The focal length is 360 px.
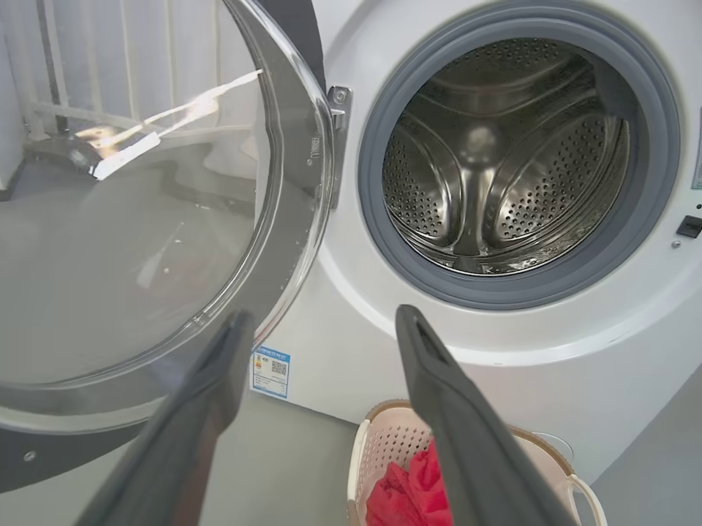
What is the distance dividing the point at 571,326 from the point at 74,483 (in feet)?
2.152

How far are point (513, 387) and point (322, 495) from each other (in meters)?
0.292

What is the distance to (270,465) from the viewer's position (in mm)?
508

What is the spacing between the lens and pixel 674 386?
41.9cm

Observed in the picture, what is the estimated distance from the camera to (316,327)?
50.0cm

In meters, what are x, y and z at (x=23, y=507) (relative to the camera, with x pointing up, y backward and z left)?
(-0.299, -0.399, 0.398)

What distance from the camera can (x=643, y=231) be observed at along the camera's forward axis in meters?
0.373

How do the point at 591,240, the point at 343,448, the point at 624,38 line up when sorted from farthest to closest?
the point at 343,448 > the point at 591,240 > the point at 624,38

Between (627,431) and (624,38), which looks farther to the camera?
(627,431)

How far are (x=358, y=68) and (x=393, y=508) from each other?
49.0cm

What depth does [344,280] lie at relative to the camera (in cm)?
47.3

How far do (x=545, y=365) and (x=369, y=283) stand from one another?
0.236m

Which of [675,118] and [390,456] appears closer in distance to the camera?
[675,118]

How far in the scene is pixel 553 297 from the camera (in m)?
0.430

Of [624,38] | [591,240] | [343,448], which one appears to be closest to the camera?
[624,38]

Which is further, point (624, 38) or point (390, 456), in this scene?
point (390, 456)

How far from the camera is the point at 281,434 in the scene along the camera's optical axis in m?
0.556

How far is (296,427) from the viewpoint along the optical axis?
569 millimetres

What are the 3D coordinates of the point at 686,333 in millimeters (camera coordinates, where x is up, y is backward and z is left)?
(-77, -392, -364)

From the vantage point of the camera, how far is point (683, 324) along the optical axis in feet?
1.278

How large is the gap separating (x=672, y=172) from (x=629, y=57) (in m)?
0.126

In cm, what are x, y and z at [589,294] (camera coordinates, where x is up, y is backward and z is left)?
(-3.7, -41.8, -27.3)

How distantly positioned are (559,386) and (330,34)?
0.477 metres
